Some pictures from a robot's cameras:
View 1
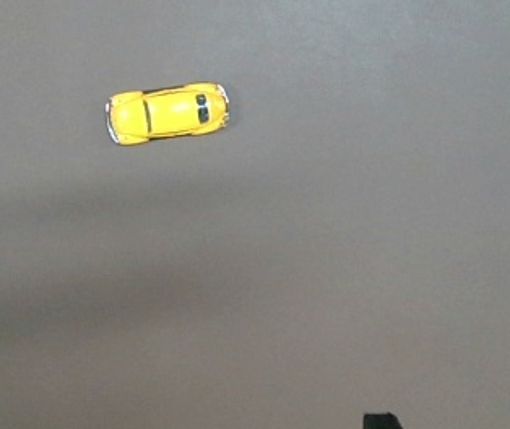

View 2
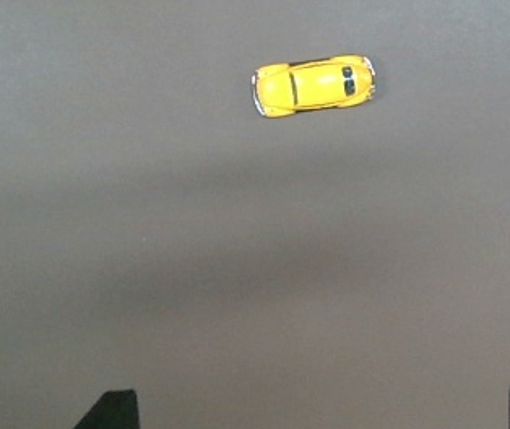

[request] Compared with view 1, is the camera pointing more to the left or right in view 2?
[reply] left
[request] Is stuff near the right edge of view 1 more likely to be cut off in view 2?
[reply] yes
